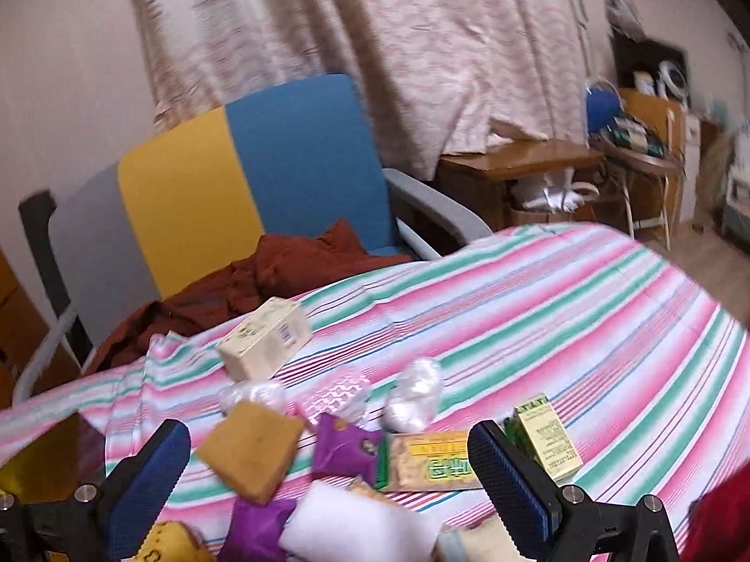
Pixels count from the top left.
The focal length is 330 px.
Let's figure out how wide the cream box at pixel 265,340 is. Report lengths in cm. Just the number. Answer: 6.9
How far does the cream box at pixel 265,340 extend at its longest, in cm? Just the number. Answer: 11.6
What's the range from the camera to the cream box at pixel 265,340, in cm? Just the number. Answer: 35.5
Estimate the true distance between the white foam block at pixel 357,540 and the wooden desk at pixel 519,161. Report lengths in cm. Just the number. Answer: 93.7
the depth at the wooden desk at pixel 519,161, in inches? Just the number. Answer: 28.3
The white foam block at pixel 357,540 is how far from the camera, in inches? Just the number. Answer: 7.1
